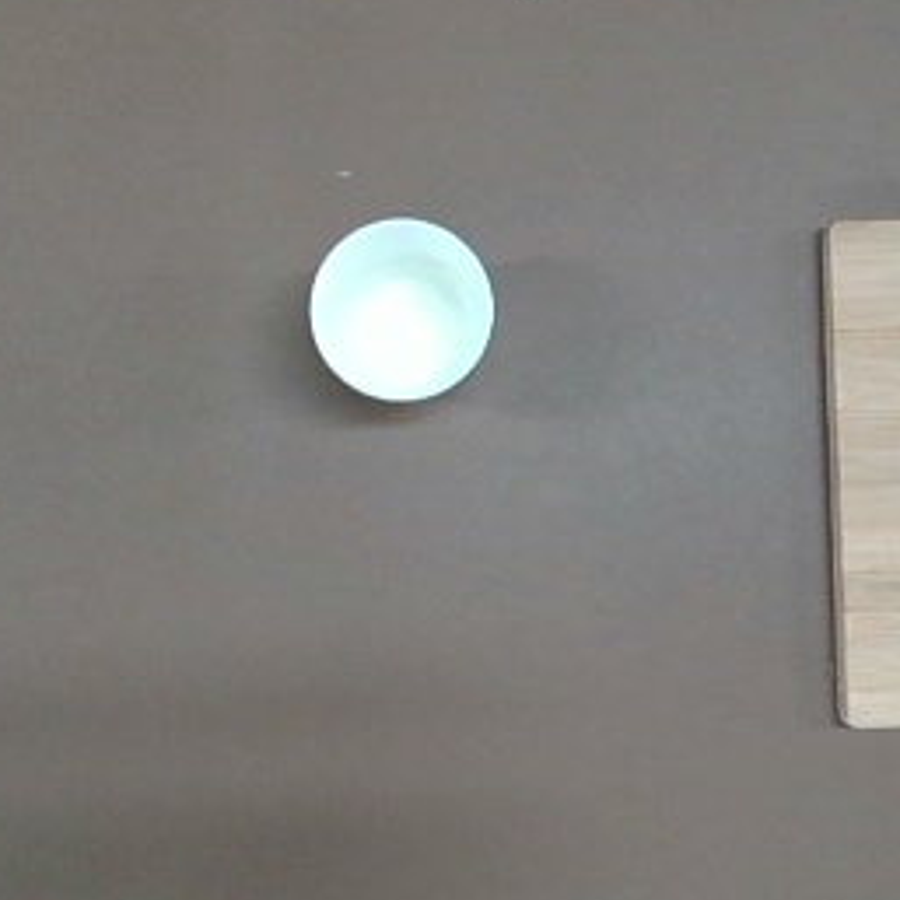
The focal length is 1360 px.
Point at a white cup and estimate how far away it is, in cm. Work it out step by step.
Pixel: (397, 295)
Edges: (309, 309), (492, 309)
Size in the image = 492 - 309 = 183 px
Real size ~ 7.7 cm
Depth = focal length * real size / size in the image = 1360 * 7.7 / 183 = 57.2 cm
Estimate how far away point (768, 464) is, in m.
0.647
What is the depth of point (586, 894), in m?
0.636
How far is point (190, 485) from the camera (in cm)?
64.0
